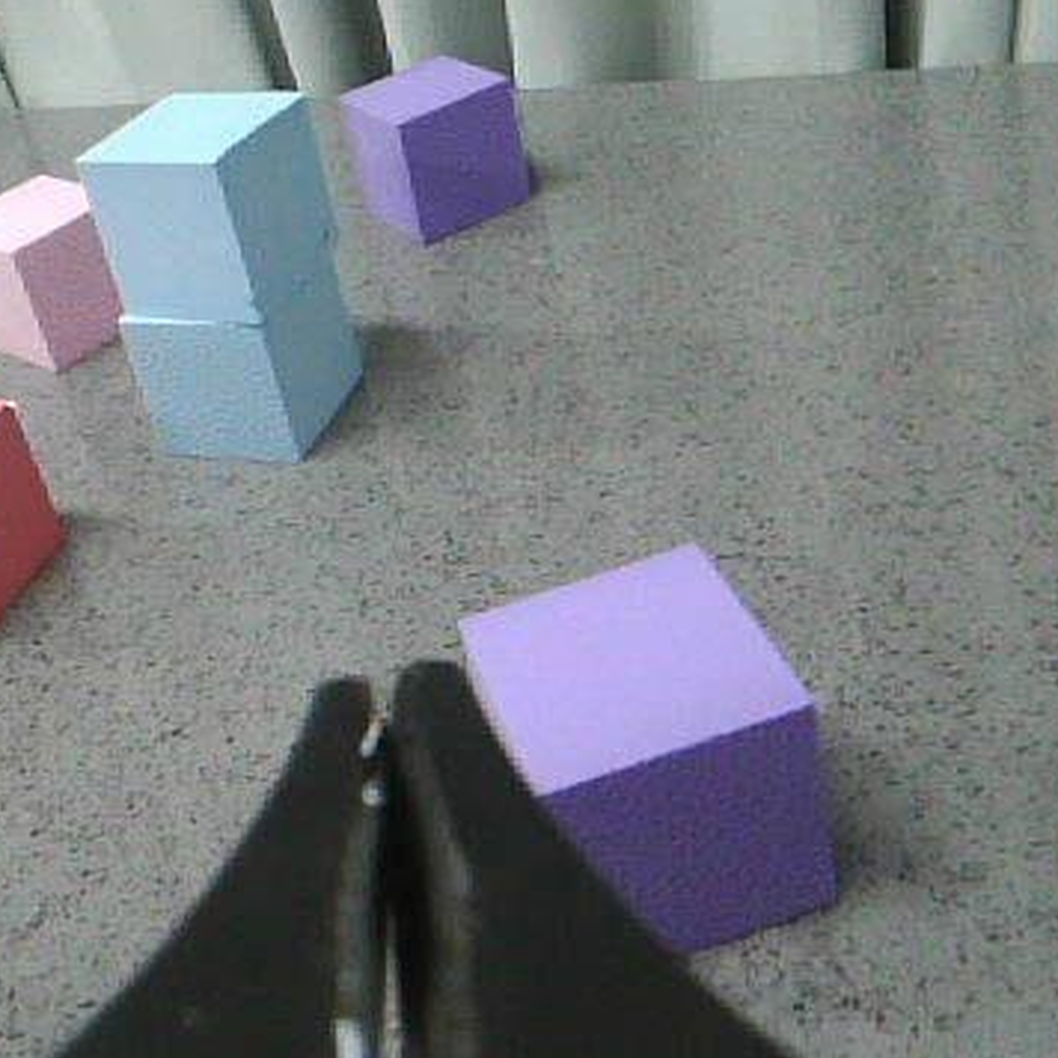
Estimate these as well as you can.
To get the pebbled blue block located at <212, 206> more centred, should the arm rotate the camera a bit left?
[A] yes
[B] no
A
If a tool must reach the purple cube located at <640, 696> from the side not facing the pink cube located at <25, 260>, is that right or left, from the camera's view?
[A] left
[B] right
B
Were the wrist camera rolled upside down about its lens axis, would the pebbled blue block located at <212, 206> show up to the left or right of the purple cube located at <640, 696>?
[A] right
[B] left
A
